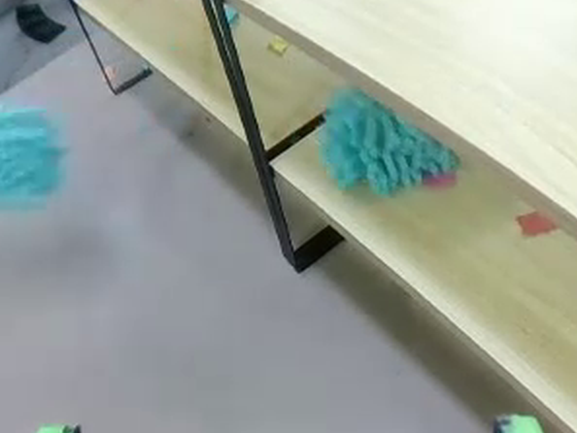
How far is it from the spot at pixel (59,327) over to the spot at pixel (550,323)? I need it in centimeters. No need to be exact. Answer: About 51 cm
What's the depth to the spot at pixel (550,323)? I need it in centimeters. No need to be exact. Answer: About 46 cm
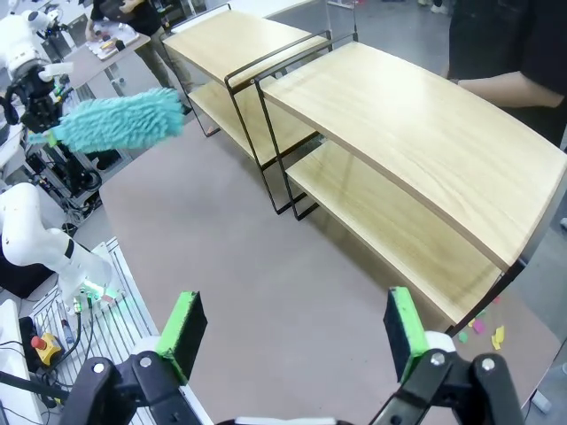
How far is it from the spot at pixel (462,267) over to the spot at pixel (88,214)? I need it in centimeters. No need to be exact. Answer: About 254 cm
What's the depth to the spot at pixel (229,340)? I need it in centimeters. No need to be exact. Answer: About 59 cm
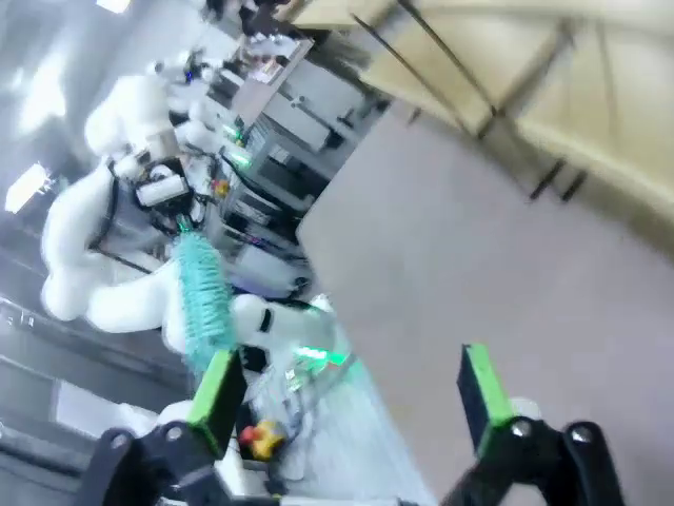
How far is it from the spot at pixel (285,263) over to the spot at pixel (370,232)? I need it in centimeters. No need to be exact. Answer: About 185 cm
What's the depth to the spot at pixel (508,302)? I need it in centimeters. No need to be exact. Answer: About 45 cm
